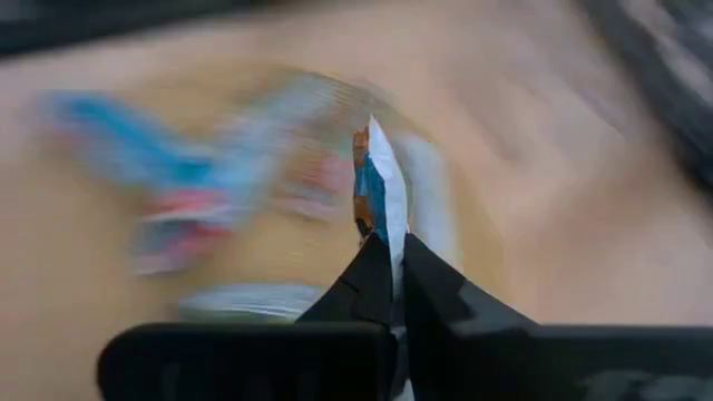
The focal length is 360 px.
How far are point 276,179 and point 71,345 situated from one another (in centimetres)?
15.0

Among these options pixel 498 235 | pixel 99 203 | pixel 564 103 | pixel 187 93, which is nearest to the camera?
pixel 99 203

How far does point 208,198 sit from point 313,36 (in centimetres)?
20.0

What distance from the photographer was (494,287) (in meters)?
0.31

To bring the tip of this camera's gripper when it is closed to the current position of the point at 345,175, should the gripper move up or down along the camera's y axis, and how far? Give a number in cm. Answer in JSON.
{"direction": "up", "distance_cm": 3.7}

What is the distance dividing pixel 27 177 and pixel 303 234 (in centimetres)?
17.4

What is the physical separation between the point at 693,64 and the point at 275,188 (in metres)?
0.59

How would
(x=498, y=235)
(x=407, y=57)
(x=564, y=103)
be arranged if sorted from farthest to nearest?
(x=564, y=103) → (x=407, y=57) → (x=498, y=235)

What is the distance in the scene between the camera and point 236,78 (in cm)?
28.8

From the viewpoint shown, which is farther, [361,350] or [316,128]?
[316,128]

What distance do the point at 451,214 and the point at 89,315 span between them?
270 mm

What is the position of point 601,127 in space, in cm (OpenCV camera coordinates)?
(30.3, -8.8, 43.8)

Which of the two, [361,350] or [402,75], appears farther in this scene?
[402,75]

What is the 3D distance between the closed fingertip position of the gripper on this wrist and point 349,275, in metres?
0.03

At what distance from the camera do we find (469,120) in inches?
14.36

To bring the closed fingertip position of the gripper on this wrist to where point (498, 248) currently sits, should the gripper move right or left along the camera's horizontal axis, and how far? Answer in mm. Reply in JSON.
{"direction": "right", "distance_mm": 119}

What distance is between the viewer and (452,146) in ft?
1.13

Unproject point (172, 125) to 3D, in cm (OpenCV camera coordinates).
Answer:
(-13.1, -5.3, 25.6)

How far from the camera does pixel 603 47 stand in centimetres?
50.1

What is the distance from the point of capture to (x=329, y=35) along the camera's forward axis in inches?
13.47

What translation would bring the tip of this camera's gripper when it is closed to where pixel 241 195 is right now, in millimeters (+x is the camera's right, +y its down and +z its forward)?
(-84, -21, 125)

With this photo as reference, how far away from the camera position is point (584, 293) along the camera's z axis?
1.129 feet

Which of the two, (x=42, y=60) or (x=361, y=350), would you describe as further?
(x=42, y=60)

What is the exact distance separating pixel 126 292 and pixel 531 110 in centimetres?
41.7

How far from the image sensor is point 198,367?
34 mm

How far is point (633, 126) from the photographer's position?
1.517ft

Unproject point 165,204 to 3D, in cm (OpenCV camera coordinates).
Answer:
(-10.9, 0.3, 20.7)
